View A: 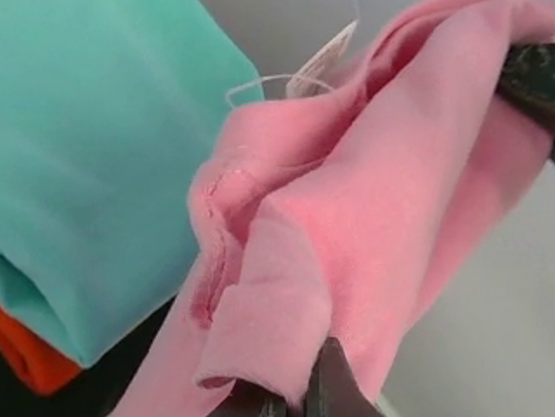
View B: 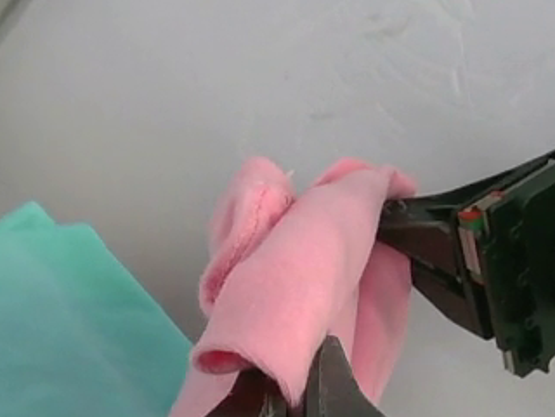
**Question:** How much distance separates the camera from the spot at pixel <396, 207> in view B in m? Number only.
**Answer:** 0.295

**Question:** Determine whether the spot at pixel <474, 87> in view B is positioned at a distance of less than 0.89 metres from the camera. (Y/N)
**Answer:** Y

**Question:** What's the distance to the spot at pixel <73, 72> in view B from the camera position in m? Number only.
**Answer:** 0.497

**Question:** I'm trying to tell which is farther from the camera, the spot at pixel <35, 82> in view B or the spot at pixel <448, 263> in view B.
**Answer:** spot at pixel <35, 82> in view B

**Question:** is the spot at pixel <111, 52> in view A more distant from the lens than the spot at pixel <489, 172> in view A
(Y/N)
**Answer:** Y

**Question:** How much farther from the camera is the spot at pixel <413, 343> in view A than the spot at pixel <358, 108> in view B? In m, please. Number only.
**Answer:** 0.106

